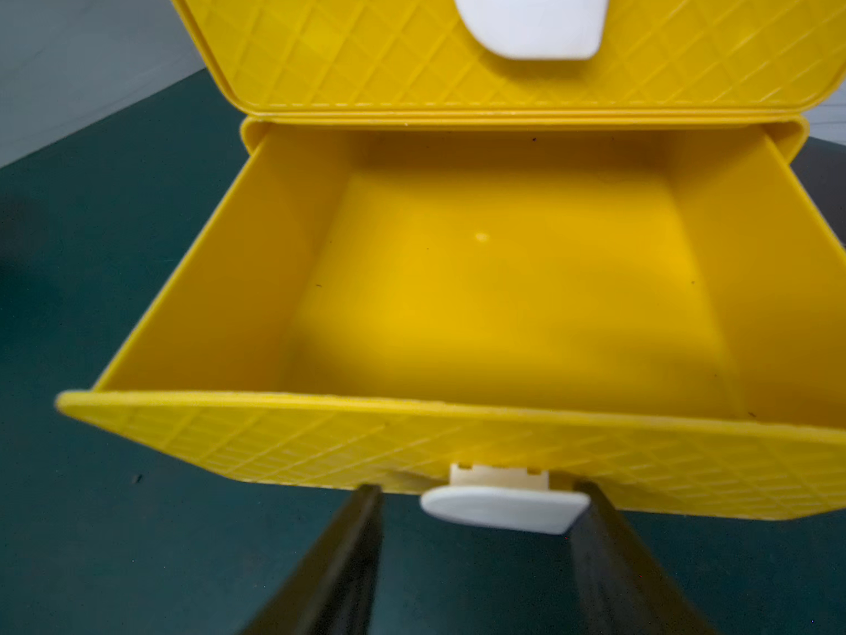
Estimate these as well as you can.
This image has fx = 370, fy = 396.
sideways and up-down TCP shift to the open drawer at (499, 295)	1.2 cm to the right, 1.4 cm up.
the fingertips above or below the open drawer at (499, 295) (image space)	Below.
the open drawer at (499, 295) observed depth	17.0 cm.
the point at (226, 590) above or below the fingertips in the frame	Below.
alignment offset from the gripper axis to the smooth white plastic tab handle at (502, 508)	0.5 cm to the right, 0.6 cm up.
